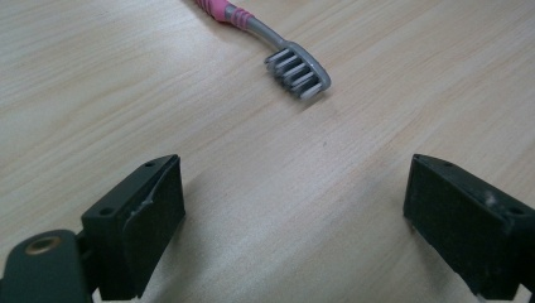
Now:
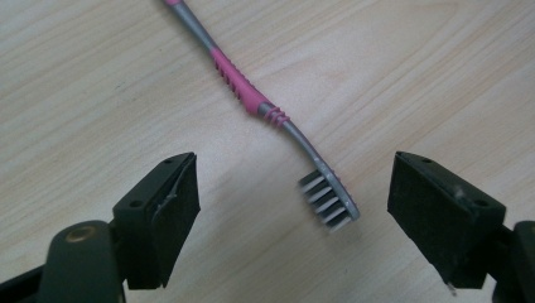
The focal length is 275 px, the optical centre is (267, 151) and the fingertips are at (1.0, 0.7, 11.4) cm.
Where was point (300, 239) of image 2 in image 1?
[271, 117]
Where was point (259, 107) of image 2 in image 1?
[225, 11]
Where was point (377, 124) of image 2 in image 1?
[340, 27]
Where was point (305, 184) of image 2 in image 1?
[270, 57]
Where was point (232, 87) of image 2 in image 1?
[203, 4]
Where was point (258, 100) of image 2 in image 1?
[223, 4]
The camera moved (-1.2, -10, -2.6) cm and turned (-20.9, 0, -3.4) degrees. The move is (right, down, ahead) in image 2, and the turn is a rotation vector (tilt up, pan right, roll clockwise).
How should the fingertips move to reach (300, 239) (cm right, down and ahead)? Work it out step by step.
Match in image 1: (271, 117)
Lens distortion: small
Without the rotation = (271, 117) rotated by (20.9, 0, 3.4) degrees = (277, 6)
Parallax in y = 6 − 239 = -233 px
Pixels from centre = 6 − 151 = -145 px
Depth = (focal length × move down − pixels from centre × move ahead) ÷ parallax = (275 × (-10) − (-145) × (-2.6)) ÷ (-233) = (-2750 − 377) ÷ (-233) = -3127 ÷ (-233) = 13.4 cm
Right of the camera = (x − centre x) × depth ÷ focal length = (300 − 267) × 13.4 ÷ 275 = 1.6 cm
Down from the camera = (y − centre y) × depth ÷ focal length = (239 − 151) × 13.4 ÷ 275 = 4.3 cm
From the fingertips = (right, down, depth) − fingertips = (1.6, 4.3, 13.4) − (1.0, 0.7, 11.4) = (0.6, 3.6, 2.0) cm
If I closed now, would that point be between the fingertips? no
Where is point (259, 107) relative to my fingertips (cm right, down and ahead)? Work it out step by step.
Match in image 1: (225, 11)
Lens distortion: small
Without the rotation = (225, 11) rotated by (20.9, 0, 3.4) degrees = (226, -157)
Parallax in y = -157 − 107 = -264 px
Pixels from centre = -157 − 151 = -308 px
Depth = (focal length × move down − pixels from centre × move ahead) ÷ parallax = (275 × (-10) − (-308) × (-2.6)) ÷ (-264) = (-2750 − 800.8) ÷ (-264) = -3550.8 ÷ (-264) = 13.5 cm
Right of the camera = (x − centre x) × depth ÷ focal length = (259 − 267) × 13.5 ÷ 275 = -0.4 cm
Down from the camera = (y − centre y) × depth ÷ focal length = (107 − 151) × 13.5 ÷ 275 = -2.2 cm
From the fingertips = (right, down, depth) − fingertips = (-0.4, -2.2, 13.5) − (1.0, 0.7, 11.4) = (-1.4, -2.9, 2.1) cm
If I closed now, would that point be between the fingertips? no
